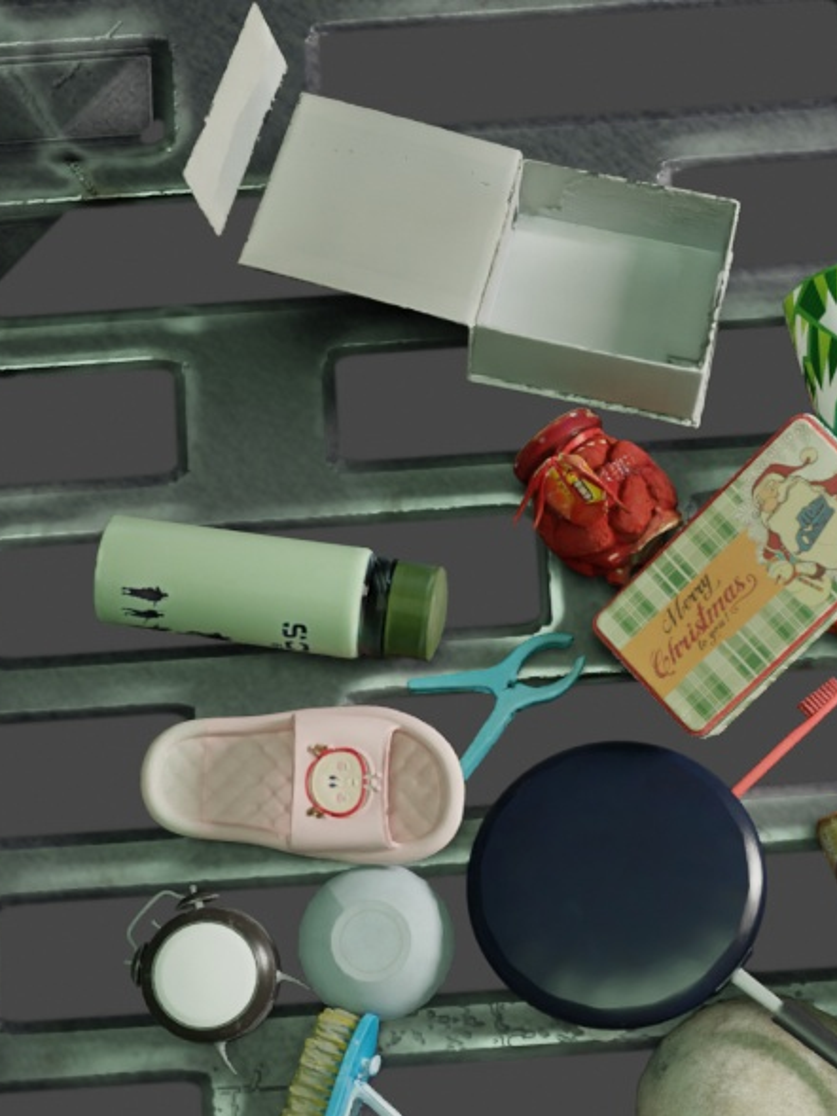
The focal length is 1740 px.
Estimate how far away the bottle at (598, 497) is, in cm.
117.6
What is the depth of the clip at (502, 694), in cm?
119.4
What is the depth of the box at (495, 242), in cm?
117.9
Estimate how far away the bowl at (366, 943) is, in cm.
115.8
